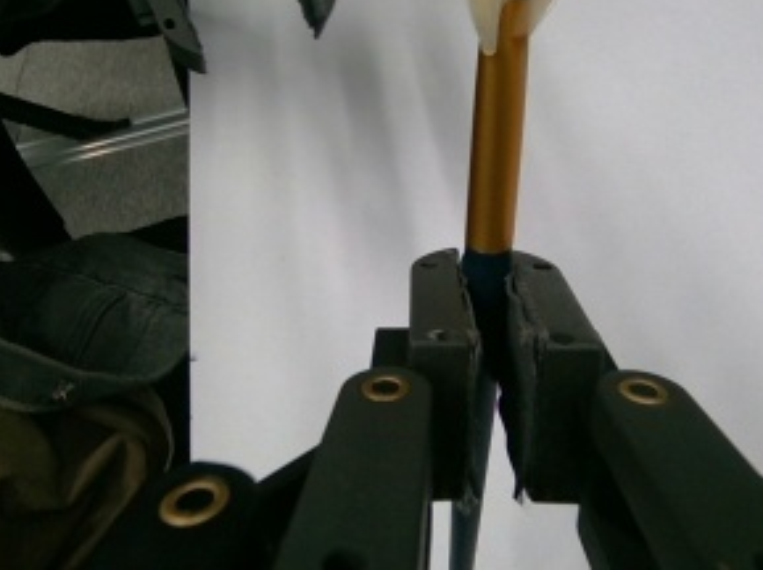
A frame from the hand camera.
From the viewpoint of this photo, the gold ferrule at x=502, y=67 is 83 mm away.
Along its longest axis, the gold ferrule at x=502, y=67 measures 37 mm.
